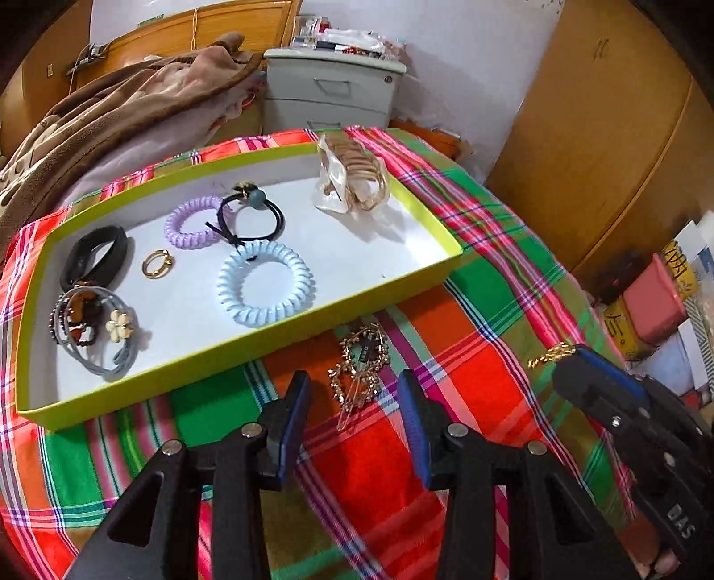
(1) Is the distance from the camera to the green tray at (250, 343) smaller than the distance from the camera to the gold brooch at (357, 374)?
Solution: Yep.
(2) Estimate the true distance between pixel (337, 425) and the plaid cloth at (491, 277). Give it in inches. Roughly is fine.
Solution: Straight line: 6 inches.
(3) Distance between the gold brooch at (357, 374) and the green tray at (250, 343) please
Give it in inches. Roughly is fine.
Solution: Roughly 2 inches in a straight line.
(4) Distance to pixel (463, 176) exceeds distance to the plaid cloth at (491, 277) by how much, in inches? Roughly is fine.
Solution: Pixel (463, 176) is 3 inches farther back.
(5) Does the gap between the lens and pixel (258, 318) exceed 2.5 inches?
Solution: Yep.
